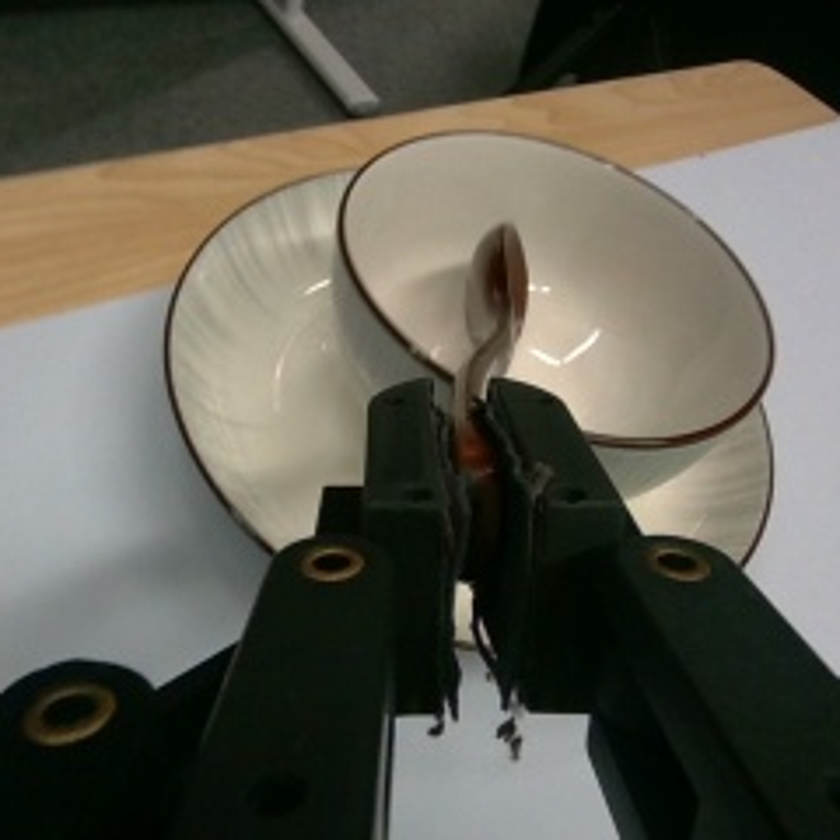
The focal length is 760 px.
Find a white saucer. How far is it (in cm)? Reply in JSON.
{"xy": [267, 393], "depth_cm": 22.6}
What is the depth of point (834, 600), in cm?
23.5
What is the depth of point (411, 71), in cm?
158.4
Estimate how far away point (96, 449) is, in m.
0.213
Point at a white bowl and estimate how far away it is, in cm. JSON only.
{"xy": [649, 341], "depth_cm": 22.0}
